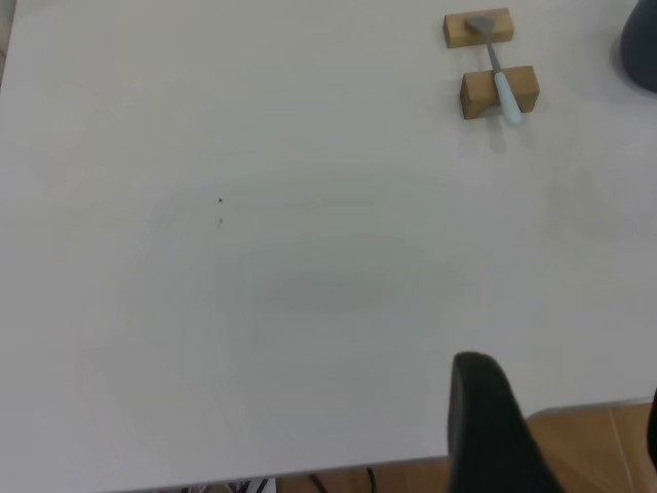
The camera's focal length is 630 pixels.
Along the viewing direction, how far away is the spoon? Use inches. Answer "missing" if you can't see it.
About 21 inches
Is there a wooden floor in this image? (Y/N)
Y
